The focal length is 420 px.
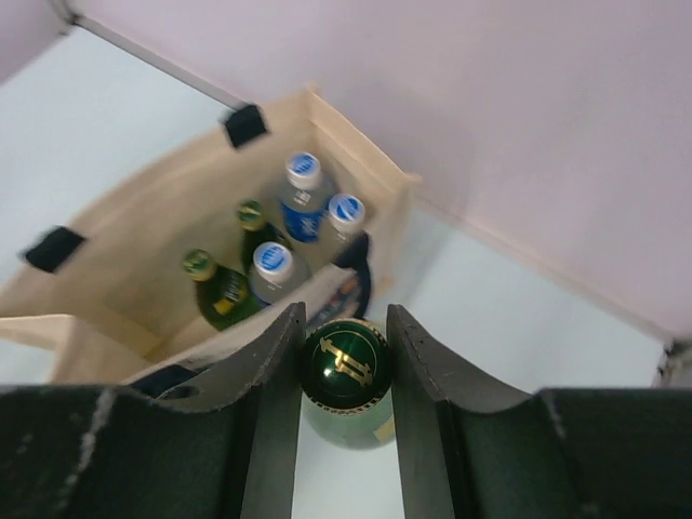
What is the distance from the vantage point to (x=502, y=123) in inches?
17.68

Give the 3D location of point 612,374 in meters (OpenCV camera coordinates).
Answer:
(0.338, 0.146, 0.540)

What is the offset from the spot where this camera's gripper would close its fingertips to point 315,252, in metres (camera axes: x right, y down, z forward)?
(-0.042, -0.028, 0.358)

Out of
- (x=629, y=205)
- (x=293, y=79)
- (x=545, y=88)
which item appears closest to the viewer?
(x=545, y=88)

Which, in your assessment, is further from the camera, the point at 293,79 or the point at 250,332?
the point at 293,79

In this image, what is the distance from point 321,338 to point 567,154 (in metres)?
0.42

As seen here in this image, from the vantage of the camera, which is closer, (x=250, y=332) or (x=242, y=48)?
(x=250, y=332)

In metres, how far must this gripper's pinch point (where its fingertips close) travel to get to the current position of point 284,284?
0.25

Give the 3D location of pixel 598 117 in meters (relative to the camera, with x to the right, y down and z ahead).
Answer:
(0.226, -0.132, 0.382)

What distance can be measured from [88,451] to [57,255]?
0.37m

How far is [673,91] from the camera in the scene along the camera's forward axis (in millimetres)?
331

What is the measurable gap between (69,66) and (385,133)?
0.59 meters

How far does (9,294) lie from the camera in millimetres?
312

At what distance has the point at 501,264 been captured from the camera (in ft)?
1.97

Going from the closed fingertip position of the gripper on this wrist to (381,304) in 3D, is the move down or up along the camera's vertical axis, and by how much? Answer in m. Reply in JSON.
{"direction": "down", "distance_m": 0.041}

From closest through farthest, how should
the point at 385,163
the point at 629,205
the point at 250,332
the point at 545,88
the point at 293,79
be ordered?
1. the point at 250,332
2. the point at 385,163
3. the point at 545,88
4. the point at 629,205
5. the point at 293,79

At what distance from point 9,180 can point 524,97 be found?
73.4cm

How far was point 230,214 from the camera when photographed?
470 millimetres

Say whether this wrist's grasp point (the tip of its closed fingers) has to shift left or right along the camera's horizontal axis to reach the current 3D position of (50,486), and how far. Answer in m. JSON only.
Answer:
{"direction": "left", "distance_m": 0.020}

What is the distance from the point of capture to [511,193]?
1.721 ft

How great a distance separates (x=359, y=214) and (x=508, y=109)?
0.637 feet

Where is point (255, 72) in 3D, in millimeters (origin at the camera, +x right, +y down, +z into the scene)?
(-143, -283, 630)

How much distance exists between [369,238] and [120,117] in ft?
1.91

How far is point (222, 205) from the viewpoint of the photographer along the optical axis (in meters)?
0.45

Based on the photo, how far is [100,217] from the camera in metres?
0.35

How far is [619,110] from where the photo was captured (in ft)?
1.20

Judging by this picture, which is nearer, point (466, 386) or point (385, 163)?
point (466, 386)
